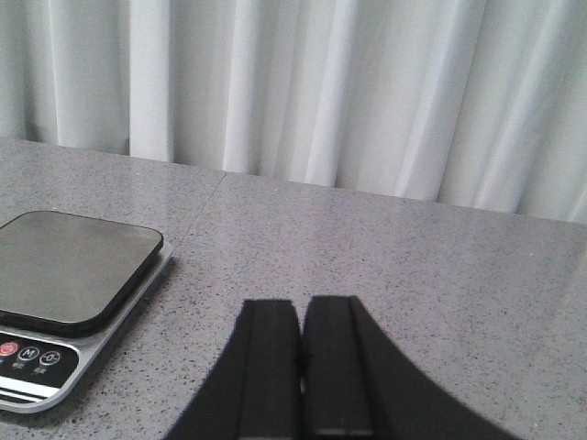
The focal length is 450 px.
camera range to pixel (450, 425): 6.4 centimeters
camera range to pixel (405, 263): 51.4 centimeters
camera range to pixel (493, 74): 64.1 centimeters
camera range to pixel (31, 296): 32.7 centimeters
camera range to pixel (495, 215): 68.1 centimeters
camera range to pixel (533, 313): 45.8 centimeters
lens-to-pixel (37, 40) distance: 68.1 centimeters
